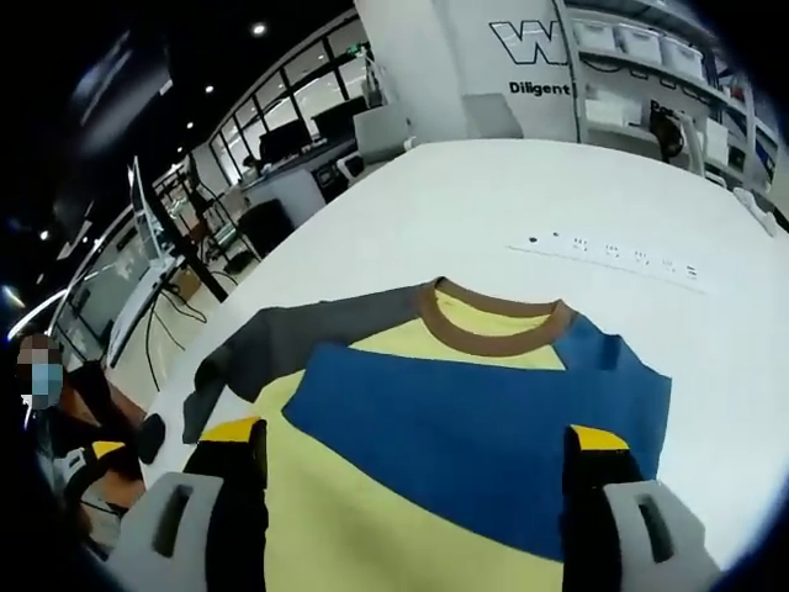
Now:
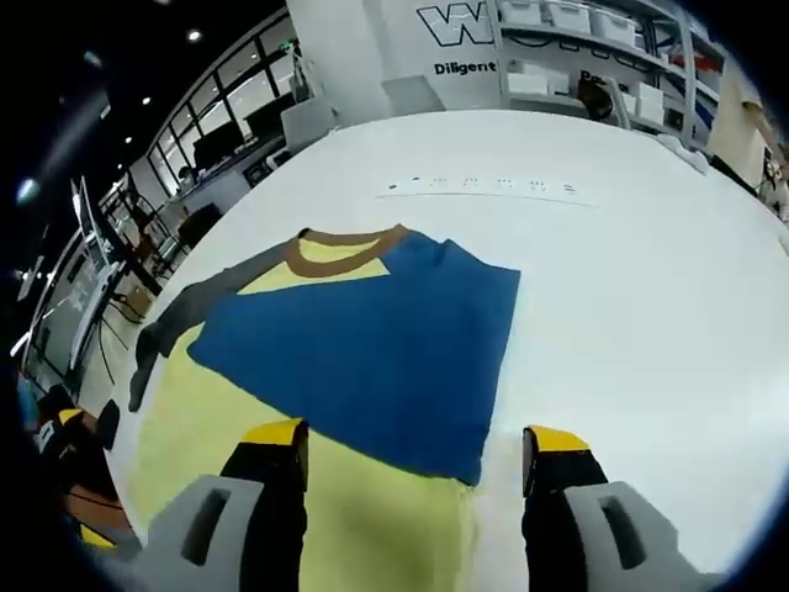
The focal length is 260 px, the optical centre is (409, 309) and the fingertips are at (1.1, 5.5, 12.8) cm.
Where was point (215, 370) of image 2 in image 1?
[319, 440]
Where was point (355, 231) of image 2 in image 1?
[504, 294]
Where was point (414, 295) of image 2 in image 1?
[592, 400]
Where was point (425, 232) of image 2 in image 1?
[585, 315]
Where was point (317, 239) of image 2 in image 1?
[461, 297]
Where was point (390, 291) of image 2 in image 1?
[568, 392]
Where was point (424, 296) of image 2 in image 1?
[601, 403]
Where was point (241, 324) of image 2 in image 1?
[357, 392]
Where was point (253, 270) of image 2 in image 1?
[372, 319]
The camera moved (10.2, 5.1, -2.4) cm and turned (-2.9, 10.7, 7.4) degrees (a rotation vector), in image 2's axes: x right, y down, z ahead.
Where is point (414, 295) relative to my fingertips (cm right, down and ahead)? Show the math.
In image 1: (592, 400)
Lens distortion: too large to triangulate
Depth by eye ≈ 18.9 cm
Right of the camera = (x − centre x) × depth ÷ focal length = (414 − 409) × 18.9 ÷ 260 = 0.4 cm
Down from the camera = (y − centre y) × depth ÷ focal length = (295 − 309) × 18.9 ÷ 260 = -1.0 cm
Offset = (right, down, depth) − fingertips = (0.4, -1.0, 18.9) − (1.1, 5.5, 12.8) = (-0.7, -6.5, 6.1) cm
If I closed now, would that point be between the fingertips? no
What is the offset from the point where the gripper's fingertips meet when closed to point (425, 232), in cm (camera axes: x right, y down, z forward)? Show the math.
In image 1: (585, 315)
Lens distortion: too large to triangulate
Depth by eye ≈ 24.4 cm
Right of the camera ≈ 1.6 cm
Down from the camera ≈ -7.4 cm
Offset = (right, down, depth) − fingertips = (1.6, -7.4, 24.4) − (1.1, 5.5, 12.8) = (0.5, -12.9, 11.6) cm
If I closed now, would that point be between the fingertips? no
